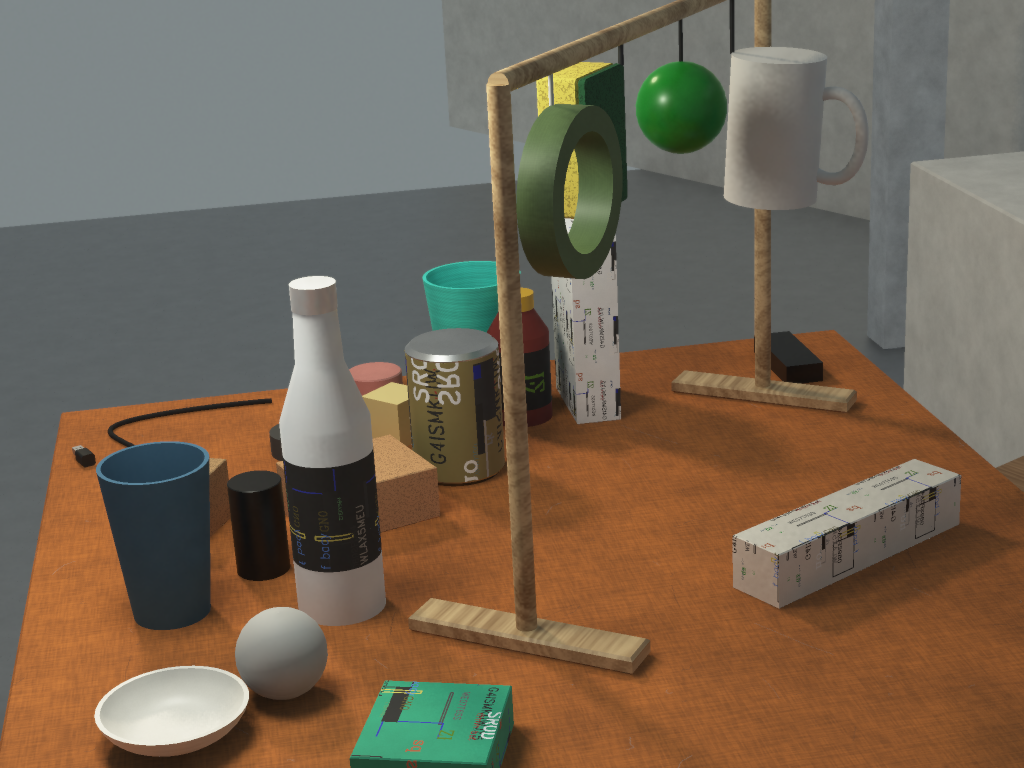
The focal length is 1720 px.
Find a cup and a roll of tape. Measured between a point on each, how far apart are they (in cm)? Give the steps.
Cup: at (161, 529), depth ≈ 112.6 cm
Roll of tape: at (549, 185), depth ≈ 101.9 cm
Offset across the image ≈ 33.0 cm
Depth offset = 112.6 − 101.9 = 10.7 cm
Distance = √(offset across the image² + depth offset²) = √(33.0² + 10.7²) = 34.7 cm
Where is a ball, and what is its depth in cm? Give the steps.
Location: (681, 107)
Edge pixels: (681, 62), (681, 153)
Apparent size = 153 − 62 = 91 px
Real size ≈ 6.5 cm
Depth = focal length × real size / apparent size = 1720 × 6.5 / 91 = 122.9 cm
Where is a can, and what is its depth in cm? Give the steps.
Location: (456, 404)
Edge pixels: (450, 328), (459, 485)
Apparent size = √((459 − 450)² + (485 − 328)²) = 157 px
Real size ≈ 12.5 cm
Depth = focal length × real size / apparent size = 1720 × 12.5 / 157 = 136.9 cm
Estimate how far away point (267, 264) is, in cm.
513.5
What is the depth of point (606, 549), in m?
1.242
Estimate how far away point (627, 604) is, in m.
1.161
